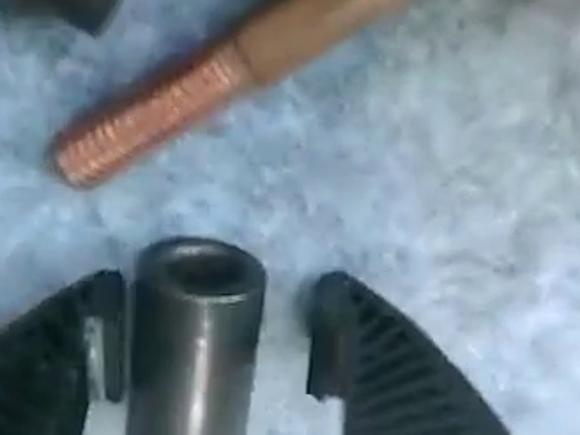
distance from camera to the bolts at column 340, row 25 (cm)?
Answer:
Its depth is about 9.2 cm.
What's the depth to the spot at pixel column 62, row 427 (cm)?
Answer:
9.5 cm from the camera.
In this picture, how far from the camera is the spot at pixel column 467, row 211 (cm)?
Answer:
Roughly 11.5 cm.
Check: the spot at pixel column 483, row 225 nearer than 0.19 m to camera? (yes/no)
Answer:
yes
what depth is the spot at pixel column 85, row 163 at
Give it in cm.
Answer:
Roughly 9.7 cm from the viewpoint.
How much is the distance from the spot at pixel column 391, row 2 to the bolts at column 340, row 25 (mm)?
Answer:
Looks like 6 mm.
